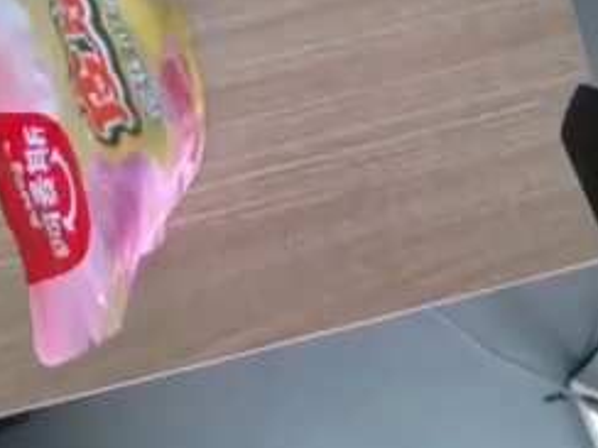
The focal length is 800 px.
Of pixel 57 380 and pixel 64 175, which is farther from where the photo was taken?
pixel 57 380

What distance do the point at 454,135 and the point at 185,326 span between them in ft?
0.488

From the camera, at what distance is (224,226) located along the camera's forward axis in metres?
0.360

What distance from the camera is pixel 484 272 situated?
0.375 meters

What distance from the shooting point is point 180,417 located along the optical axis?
1.150 m

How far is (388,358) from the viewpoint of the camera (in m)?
1.198

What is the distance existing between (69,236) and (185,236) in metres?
0.191

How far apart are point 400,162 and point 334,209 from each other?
0.037 metres

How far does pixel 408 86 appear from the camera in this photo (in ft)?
1.214

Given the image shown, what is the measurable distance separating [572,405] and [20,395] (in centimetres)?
104.3

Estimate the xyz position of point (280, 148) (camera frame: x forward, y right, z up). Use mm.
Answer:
(363, -9, 34)

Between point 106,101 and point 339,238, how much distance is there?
0.166 m

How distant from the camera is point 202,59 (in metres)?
0.356

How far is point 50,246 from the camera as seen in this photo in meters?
0.160

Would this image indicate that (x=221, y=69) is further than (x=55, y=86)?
Yes

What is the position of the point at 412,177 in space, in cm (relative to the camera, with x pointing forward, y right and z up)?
(37.1, 5.0, 2.1)

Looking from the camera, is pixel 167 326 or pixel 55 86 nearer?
pixel 55 86

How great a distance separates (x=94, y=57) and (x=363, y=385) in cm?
101.8

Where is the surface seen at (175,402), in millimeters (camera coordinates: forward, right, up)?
(1147, -178, -254)

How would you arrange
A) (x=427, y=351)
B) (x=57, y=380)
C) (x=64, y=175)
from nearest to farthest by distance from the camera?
(x=64, y=175), (x=57, y=380), (x=427, y=351)

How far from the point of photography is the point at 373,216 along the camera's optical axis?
369 millimetres

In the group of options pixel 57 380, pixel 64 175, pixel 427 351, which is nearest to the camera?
pixel 64 175

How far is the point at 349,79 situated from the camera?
367 millimetres
